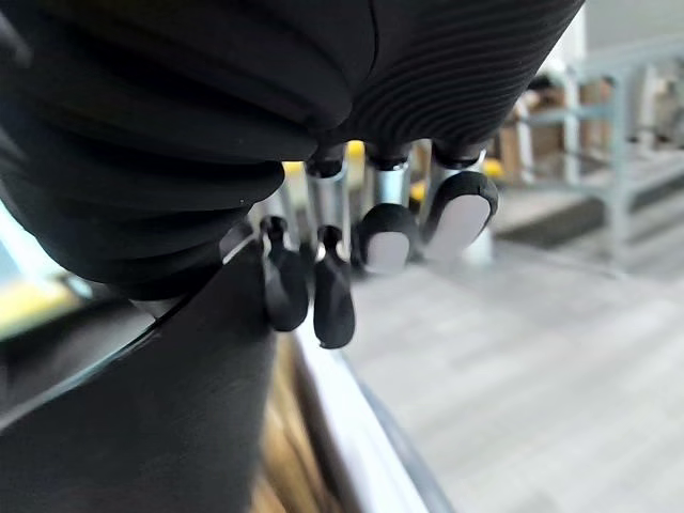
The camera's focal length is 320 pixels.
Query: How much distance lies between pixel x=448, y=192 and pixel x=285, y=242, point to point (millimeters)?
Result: 52 mm
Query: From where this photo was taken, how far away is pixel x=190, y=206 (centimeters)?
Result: 6.7 cm
